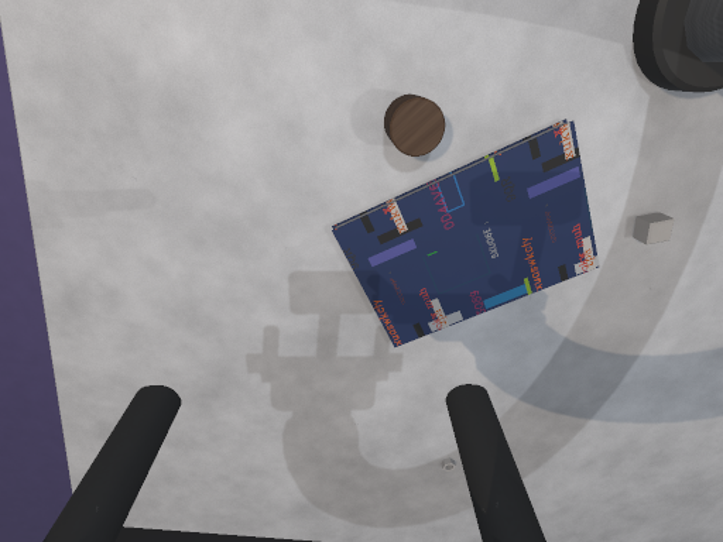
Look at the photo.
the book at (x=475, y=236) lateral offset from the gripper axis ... right by 0.101 m
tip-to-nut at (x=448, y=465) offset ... right by 0.110 m / down by 0.309 m / forward by 0.178 m
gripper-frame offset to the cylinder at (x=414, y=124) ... right by 0.047 m / up by 0.043 m / forward by 0.162 m
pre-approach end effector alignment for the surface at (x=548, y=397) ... right by 0.205 m / down by 0.221 m
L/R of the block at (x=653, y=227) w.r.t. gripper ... right
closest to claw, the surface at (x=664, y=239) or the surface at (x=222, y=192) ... the surface at (x=222, y=192)
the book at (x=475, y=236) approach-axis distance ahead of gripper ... 0.185 m
